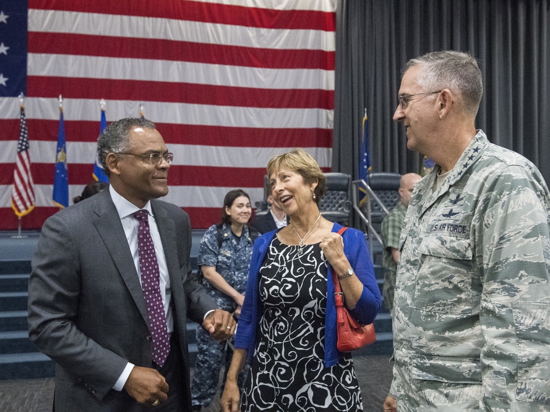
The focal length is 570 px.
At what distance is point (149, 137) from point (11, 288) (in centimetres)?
408

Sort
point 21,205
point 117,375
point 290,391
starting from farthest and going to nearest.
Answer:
point 21,205 → point 290,391 → point 117,375

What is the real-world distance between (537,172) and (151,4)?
8090mm

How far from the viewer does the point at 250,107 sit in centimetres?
871

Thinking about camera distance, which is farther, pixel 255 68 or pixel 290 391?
pixel 255 68

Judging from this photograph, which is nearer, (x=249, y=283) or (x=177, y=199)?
(x=249, y=283)

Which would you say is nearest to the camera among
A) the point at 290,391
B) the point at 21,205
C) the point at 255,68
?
the point at 290,391

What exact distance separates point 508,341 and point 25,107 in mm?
8018

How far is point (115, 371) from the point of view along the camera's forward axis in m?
1.60

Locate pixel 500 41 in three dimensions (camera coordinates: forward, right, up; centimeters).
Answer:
(954, 379, 278)

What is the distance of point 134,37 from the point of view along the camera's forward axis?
8.28 m

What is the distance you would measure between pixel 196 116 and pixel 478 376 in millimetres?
7734

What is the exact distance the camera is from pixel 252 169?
342 inches

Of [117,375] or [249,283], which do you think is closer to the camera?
[117,375]

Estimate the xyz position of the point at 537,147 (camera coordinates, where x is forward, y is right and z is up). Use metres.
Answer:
(9.72, 4.51, 1.00)

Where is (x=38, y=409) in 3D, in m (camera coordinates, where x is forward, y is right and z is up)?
(3.69, -1.52, -1.32)

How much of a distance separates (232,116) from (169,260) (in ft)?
22.8

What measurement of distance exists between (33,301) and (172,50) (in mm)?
7327

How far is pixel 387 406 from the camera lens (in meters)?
1.55

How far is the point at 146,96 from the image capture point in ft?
27.3

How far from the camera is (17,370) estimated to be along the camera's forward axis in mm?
4442

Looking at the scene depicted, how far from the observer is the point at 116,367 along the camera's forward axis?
63.3 inches

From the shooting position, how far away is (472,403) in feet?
3.72
